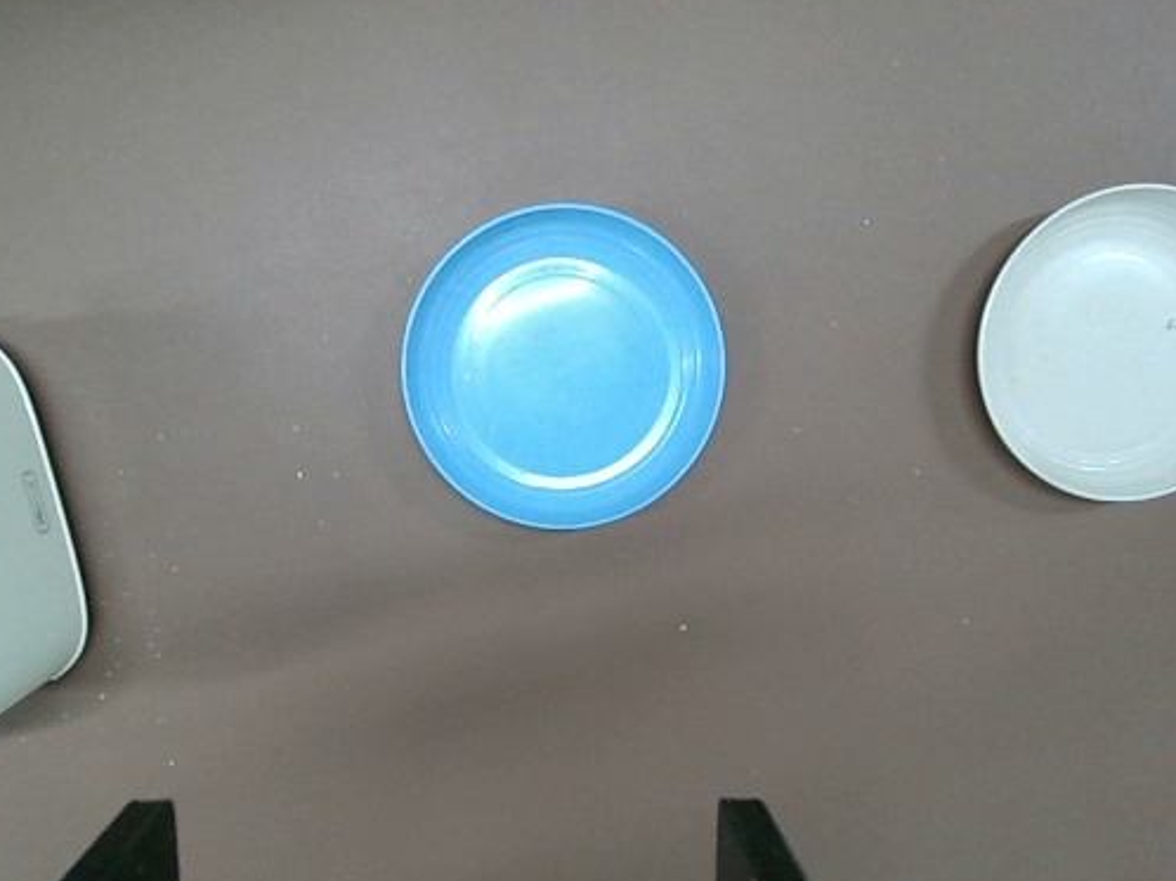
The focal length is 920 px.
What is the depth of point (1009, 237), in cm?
58.0
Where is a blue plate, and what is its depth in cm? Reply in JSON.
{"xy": [565, 350], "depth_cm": 57.3}
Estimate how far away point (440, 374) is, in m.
0.569
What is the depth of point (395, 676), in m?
0.605
